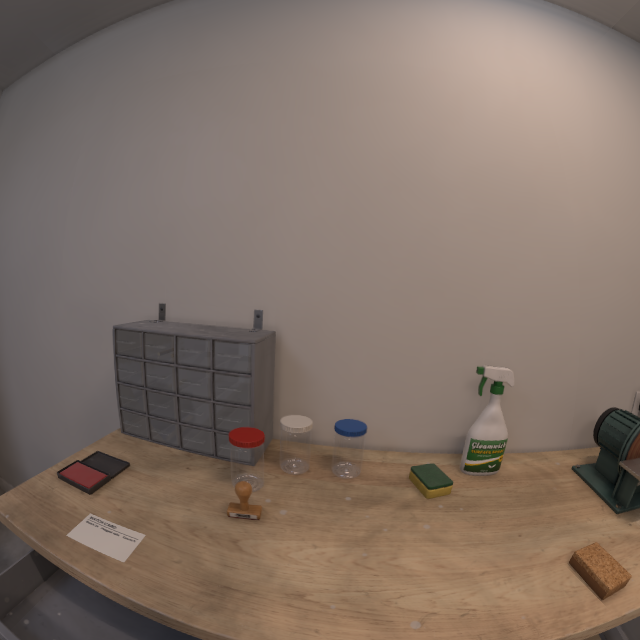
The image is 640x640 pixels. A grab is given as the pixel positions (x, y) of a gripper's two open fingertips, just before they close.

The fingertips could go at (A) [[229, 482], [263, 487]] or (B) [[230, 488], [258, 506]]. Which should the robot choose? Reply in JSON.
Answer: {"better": "B", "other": "misses"}

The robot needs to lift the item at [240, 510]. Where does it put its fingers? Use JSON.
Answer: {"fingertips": [[232, 492], [257, 501]]}

